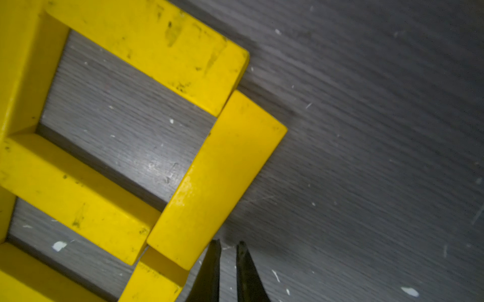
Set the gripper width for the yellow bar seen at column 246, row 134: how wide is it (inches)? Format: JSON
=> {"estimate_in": 1.1}
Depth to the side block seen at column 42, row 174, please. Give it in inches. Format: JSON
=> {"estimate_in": 3.6}
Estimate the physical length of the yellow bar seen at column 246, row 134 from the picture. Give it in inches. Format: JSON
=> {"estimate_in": 3.6}
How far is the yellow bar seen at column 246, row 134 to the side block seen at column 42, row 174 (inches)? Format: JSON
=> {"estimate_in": 4.4}
